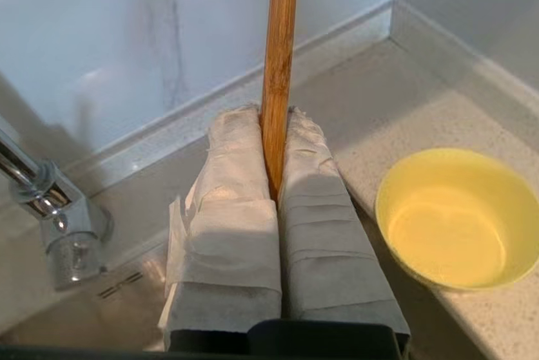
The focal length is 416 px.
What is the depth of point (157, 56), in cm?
39.9
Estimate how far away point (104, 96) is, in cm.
40.3
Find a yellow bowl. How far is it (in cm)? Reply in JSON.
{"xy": [459, 219], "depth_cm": 35.9}
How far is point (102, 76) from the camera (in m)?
0.385
